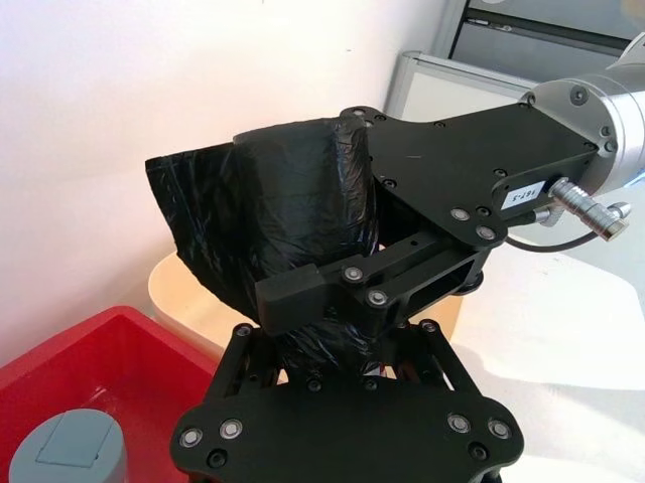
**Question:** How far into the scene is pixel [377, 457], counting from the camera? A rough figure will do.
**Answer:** 9 cm.

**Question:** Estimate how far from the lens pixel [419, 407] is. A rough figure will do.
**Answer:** 11 cm.

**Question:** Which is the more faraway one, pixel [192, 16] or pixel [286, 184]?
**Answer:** Pixel [192, 16].

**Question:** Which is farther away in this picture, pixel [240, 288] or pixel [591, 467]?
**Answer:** Pixel [591, 467].

